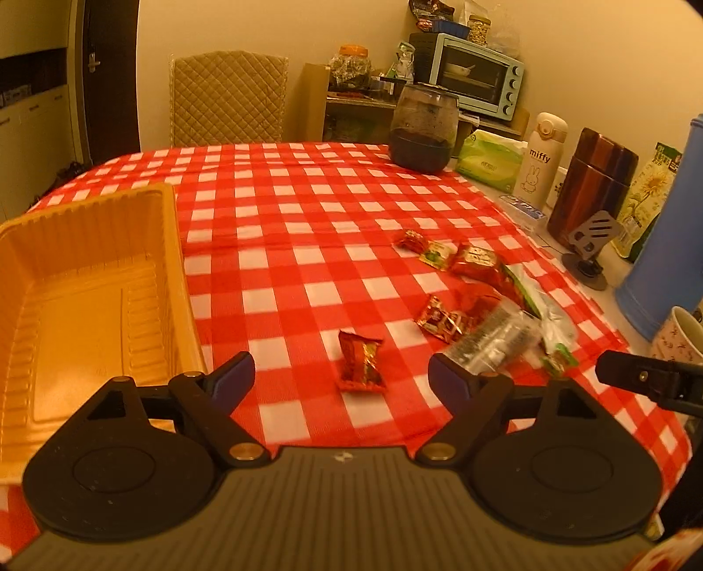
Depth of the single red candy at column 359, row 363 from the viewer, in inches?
8.5 in.
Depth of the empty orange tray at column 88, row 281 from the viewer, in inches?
10.0 in.
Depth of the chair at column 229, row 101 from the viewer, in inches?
40.1 in.
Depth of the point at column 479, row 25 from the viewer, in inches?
38.0 in.
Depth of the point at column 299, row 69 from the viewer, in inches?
46.9 in.
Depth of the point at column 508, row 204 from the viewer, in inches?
18.7 in.
